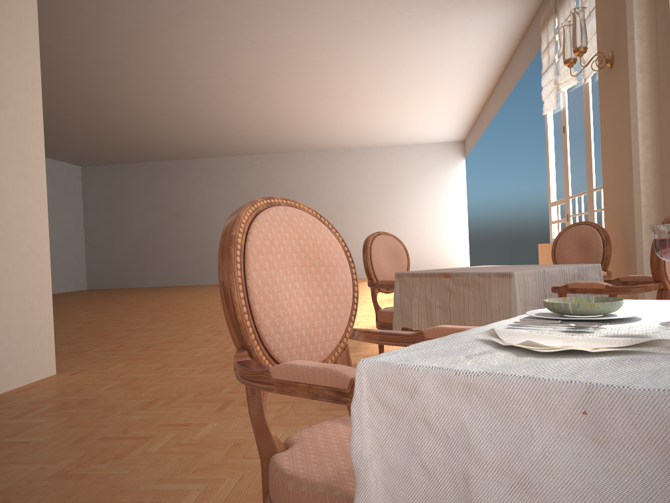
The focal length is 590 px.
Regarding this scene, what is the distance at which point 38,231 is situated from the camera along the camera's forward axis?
4241 millimetres

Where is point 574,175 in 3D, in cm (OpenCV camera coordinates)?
(261, -83, 642)

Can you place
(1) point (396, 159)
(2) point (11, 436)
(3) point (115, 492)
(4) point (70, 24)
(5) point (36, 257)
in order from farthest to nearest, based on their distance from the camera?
(1) point (396, 159) → (4) point (70, 24) → (5) point (36, 257) → (2) point (11, 436) → (3) point (115, 492)

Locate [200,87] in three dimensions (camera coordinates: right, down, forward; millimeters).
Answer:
(-2496, -3050, 10995)

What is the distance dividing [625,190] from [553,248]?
564mm

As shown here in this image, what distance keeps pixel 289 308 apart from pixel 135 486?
1294 mm

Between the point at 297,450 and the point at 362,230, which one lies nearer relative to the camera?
the point at 297,450

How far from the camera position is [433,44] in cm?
930

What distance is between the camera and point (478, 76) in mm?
11105

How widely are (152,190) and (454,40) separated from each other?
40.8 feet

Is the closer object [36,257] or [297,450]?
[297,450]

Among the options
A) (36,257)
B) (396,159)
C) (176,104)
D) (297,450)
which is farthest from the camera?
(396,159)

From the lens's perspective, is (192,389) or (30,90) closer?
(192,389)

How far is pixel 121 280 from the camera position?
748 inches

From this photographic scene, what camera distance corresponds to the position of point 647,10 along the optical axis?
3.48 m

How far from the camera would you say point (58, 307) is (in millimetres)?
11290

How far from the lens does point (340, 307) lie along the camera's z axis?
1340 mm

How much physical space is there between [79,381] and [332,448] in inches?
136

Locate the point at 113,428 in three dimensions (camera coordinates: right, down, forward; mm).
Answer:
(-1077, 858, 2846)

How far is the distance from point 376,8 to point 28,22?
4.78 m

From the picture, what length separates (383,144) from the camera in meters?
17.7

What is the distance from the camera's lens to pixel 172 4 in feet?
24.3

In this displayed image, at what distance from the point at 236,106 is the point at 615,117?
982 cm
